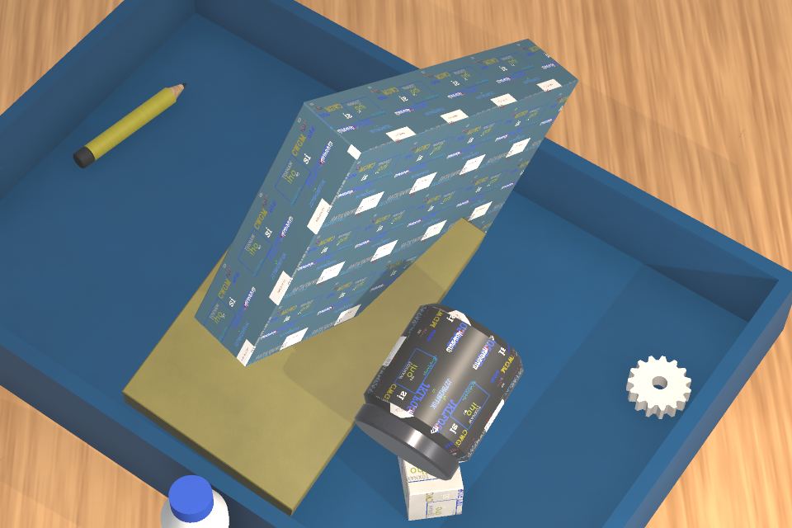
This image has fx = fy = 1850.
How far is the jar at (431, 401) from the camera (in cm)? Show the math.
True size ≈ 11.5 cm
Endpoints: (397, 456), (481, 324)
Size in the image = √((481 - 397)² + (456 - 324)²) = 156 px
Depth = focal length × true size / size in the image = 1850 × 11.5 / 156 = 136.4 cm
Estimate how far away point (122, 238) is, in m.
1.51
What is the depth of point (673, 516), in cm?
137.2
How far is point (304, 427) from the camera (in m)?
1.33
